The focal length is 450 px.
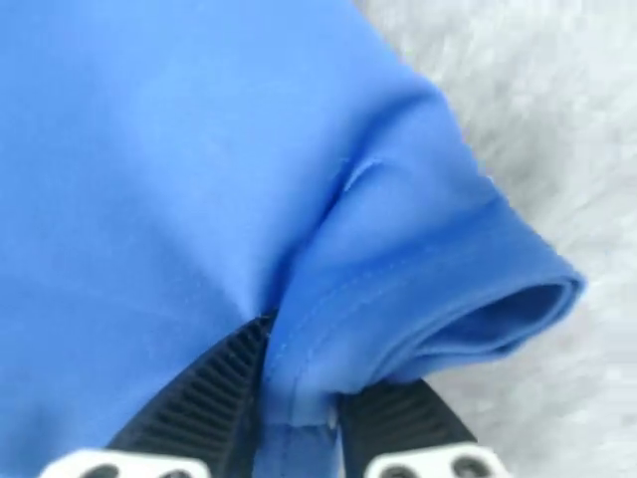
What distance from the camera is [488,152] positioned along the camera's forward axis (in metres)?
0.161

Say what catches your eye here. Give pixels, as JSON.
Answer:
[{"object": "blue shirt", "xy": [199, 150]}]

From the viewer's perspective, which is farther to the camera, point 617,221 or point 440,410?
point 617,221

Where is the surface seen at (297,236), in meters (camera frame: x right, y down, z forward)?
(-0.010, -0.001, 0.146)

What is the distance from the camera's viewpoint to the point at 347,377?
99mm

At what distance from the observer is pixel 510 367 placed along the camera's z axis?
19.6 centimetres

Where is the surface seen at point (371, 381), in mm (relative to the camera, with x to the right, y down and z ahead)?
(10, 32, 99)

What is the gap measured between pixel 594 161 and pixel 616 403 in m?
0.126

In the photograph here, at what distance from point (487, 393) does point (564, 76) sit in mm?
132

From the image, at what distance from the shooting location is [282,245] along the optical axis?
14.7cm

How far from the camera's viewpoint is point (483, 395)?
0.197m

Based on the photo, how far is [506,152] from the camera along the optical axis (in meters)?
0.163

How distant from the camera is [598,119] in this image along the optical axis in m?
0.168

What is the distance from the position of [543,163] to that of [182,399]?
0.147 meters

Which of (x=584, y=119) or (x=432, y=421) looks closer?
(x=432, y=421)

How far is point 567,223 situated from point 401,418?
0.419 ft

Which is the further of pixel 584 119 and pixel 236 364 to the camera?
pixel 584 119

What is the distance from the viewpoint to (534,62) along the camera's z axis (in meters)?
0.154
